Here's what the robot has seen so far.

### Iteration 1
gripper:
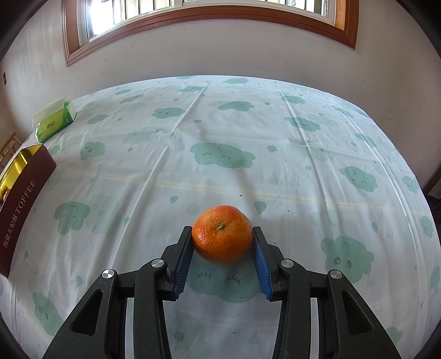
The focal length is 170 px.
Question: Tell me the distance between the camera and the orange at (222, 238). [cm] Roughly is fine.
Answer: 10 centimeters.

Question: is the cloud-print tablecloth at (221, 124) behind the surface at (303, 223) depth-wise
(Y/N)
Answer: Y.


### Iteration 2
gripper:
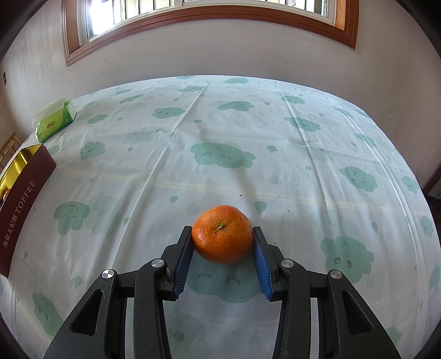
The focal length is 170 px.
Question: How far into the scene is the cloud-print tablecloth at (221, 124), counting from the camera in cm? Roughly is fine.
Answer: 23 centimeters.

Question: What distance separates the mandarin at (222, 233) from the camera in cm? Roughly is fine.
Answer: 10 centimeters.

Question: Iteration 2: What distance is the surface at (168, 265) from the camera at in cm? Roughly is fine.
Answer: 7 centimeters.

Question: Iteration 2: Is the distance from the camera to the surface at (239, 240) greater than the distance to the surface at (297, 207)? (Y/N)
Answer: N.


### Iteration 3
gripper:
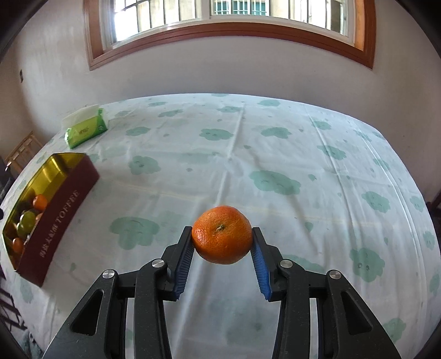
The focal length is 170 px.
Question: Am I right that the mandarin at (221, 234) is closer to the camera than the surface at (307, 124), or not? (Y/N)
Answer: Y.

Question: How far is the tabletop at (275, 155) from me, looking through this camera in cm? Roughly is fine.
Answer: 26 centimeters.

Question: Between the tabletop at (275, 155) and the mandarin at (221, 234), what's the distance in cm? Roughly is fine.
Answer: 21 centimeters.


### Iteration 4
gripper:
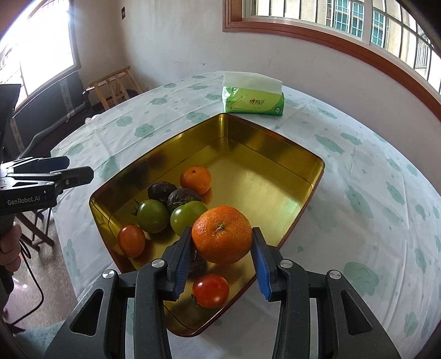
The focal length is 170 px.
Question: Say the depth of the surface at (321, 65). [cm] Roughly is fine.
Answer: 50 centimeters.

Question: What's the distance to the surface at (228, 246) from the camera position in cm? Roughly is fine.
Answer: 10 centimeters.

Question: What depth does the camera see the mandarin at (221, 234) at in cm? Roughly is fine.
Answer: 10 centimeters.


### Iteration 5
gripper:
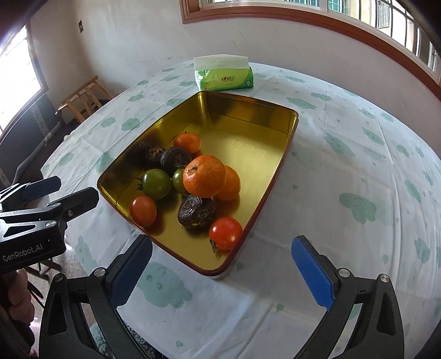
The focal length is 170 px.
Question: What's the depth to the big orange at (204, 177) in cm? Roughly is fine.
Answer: 14 centimeters.

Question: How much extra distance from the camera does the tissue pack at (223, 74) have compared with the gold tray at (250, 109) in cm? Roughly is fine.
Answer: 8 centimeters.

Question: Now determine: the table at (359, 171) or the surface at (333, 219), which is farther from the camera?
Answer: The table at (359, 171).

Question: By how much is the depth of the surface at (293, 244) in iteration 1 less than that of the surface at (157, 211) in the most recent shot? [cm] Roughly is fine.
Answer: 7 centimeters.

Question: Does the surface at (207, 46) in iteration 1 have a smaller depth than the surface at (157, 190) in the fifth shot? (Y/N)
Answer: N.

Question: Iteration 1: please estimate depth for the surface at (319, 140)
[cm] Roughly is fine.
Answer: 22 centimeters.

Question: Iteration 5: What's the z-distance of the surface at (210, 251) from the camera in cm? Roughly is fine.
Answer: 16 centimeters.

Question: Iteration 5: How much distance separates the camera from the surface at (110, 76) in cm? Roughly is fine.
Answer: 137 centimeters.

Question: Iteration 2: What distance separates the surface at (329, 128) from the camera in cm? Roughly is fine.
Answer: 25 centimeters.

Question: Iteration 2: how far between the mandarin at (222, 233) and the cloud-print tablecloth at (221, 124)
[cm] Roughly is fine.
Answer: 18 centimeters.

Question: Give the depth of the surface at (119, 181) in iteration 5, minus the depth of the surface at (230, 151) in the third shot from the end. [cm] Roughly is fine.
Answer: -8 centimeters.

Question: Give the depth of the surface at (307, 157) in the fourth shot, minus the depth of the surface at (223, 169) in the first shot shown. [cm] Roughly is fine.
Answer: 3 centimeters.

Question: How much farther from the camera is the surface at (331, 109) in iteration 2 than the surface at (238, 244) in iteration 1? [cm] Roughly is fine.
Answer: 21 centimeters.

